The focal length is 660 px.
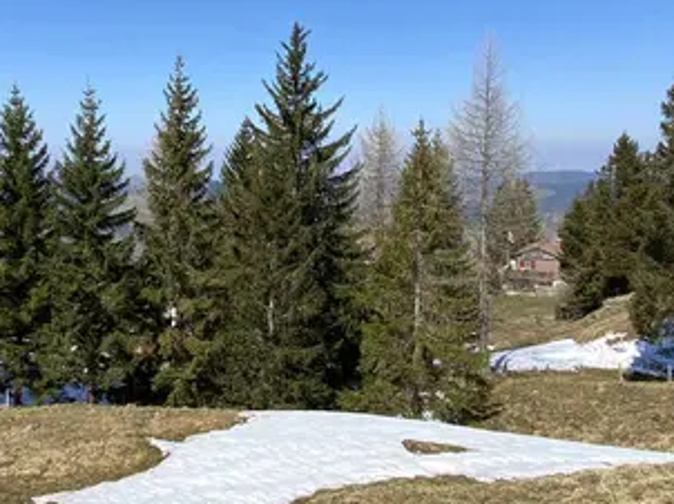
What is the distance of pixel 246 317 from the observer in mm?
25547

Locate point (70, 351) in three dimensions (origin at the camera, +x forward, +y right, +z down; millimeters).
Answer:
(25617, -10828, 4033)

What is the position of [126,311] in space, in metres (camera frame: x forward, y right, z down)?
(26.53, -8.82, 2.46)

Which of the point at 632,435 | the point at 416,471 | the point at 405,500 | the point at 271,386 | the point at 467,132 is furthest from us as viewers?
the point at 467,132

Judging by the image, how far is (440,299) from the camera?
2290 centimetres

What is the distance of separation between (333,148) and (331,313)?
6658mm

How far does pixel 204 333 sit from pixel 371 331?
8.57m

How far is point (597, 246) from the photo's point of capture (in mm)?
51577

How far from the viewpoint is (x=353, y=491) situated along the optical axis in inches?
495

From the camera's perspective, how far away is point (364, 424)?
18.3 metres

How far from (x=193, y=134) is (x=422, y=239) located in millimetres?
10416

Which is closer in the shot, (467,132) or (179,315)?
(179,315)

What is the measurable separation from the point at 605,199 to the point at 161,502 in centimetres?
4824

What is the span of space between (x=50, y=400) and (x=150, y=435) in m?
13.8

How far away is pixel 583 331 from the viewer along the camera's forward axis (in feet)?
141

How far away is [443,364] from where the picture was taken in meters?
23.2

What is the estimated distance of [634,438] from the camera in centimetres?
2106

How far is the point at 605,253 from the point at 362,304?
3152 centimetres

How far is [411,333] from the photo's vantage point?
23061mm

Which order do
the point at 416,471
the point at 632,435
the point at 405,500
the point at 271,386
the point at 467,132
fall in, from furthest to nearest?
1. the point at 467,132
2. the point at 271,386
3. the point at 632,435
4. the point at 416,471
5. the point at 405,500

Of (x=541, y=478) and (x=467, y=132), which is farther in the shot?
(x=467, y=132)

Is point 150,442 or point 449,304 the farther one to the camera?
point 449,304

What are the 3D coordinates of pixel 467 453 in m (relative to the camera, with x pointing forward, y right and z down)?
(15.53, 2.73, 4.38)
